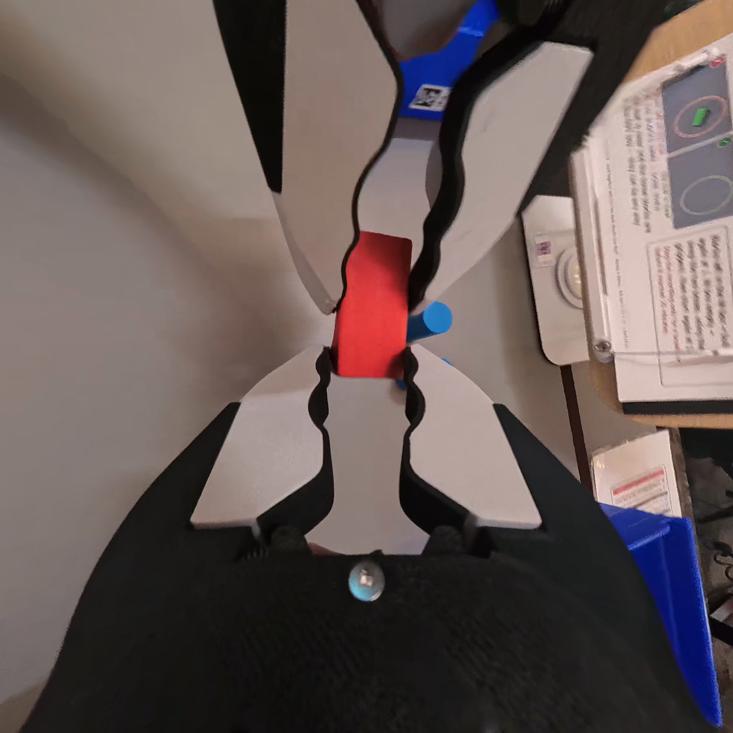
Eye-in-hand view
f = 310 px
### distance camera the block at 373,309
It's roughly 12.8 centimeters from the lens.

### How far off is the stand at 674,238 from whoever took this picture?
Roughly 26.0 centimeters.

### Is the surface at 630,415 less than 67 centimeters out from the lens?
Yes.

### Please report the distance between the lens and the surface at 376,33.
The depth is 6.7 centimeters.

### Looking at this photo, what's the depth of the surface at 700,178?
Somewhere near 24.9 centimeters.

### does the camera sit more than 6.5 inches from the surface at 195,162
Yes.

